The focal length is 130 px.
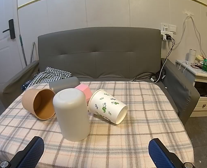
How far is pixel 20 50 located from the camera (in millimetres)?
1235

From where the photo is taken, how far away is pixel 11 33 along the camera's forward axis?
3.677ft

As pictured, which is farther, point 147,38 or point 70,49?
point 70,49

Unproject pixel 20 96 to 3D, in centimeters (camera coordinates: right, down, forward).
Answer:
(-35.5, 4.3, 45.2)

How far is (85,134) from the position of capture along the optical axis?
0.846 feet

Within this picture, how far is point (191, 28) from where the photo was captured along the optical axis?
0.970 metres

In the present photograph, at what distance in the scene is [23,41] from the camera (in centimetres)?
117.9

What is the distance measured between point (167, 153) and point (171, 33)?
1246 mm

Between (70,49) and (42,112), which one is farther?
(70,49)

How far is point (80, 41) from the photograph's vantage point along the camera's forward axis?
3.484 ft

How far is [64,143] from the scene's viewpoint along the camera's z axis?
245mm

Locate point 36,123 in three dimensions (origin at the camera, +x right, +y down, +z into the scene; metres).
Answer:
(-0.188, 0.107, 0.304)

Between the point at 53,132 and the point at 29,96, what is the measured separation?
0.118 m

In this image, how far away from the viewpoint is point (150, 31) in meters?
0.977

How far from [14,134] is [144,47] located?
41.67 inches

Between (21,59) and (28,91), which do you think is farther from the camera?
(21,59)

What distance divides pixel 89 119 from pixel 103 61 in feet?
2.660
